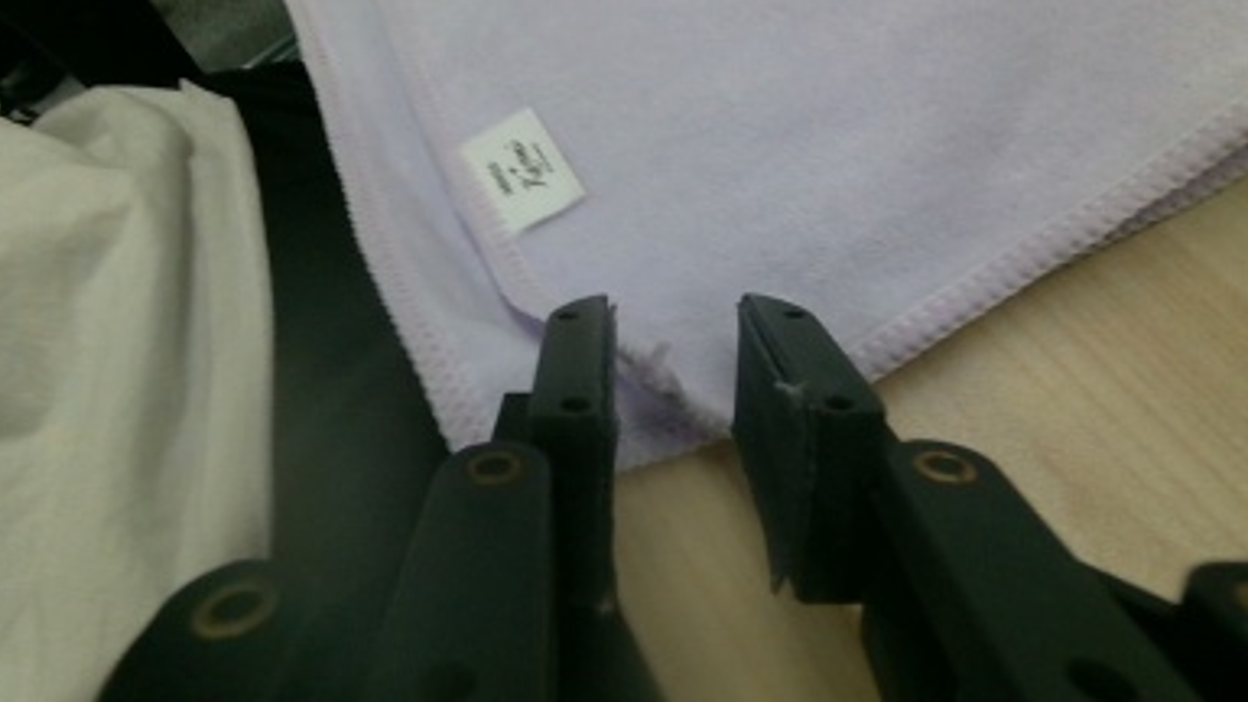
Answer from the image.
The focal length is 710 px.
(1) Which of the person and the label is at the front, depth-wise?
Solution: The label
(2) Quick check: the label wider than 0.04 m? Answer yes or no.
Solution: No
